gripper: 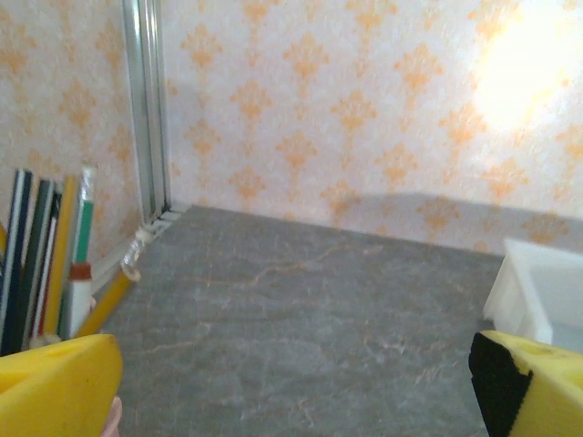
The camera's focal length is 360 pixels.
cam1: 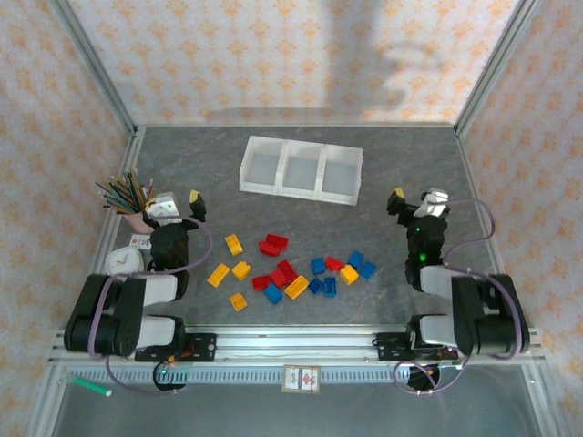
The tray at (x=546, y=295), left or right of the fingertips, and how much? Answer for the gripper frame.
256 mm to the right

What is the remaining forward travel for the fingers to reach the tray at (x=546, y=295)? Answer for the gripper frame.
About 221 mm

